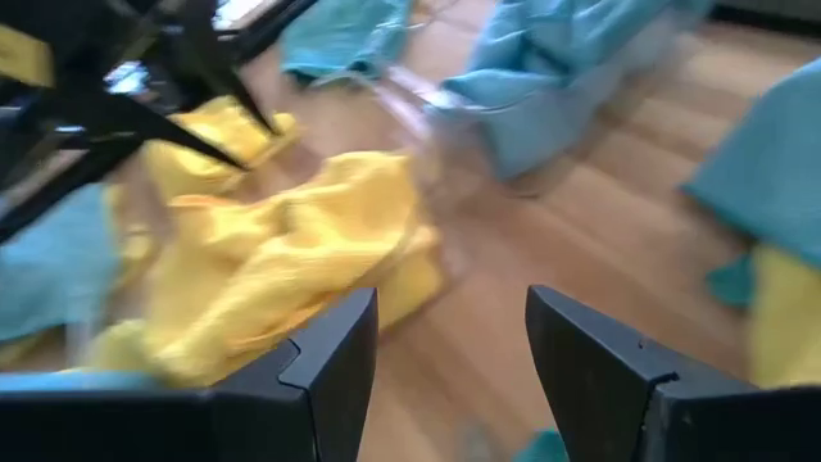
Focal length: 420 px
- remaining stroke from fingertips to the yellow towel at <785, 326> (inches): 3
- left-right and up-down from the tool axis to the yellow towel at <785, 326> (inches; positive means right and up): [+7, -2]
